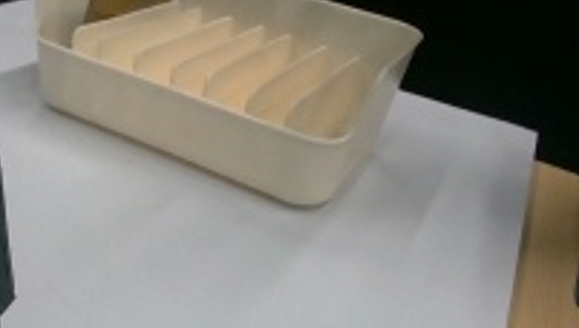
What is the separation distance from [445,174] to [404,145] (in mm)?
43

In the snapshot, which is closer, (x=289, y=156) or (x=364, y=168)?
(x=289, y=156)

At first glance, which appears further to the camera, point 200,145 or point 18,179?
point 200,145

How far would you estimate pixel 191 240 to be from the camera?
1.062 ft

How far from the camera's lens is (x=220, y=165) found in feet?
1.226

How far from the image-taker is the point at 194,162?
38.3 cm

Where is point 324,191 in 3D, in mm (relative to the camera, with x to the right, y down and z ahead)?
(19, 16, 366)

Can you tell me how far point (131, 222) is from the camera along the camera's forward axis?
1.067 ft

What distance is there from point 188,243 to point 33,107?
6.88 inches

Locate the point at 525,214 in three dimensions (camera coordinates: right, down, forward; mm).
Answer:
(167, 36, 462)

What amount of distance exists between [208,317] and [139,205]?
0.300 feet

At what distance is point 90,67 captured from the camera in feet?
1.240

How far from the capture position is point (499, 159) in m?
0.505

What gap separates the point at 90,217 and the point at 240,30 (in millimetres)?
212

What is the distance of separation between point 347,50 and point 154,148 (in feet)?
0.513

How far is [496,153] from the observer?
515 mm

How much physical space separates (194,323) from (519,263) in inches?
8.88

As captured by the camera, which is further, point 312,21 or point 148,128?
point 312,21

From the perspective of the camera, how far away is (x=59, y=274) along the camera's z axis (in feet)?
0.916

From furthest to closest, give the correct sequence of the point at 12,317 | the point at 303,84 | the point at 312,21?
the point at 312,21
the point at 303,84
the point at 12,317

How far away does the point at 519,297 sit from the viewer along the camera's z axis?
36.8cm

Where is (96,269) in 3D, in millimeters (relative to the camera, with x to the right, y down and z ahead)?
(-91, 50, 288)

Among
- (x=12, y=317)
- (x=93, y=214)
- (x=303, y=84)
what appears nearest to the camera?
(x=12, y=317)
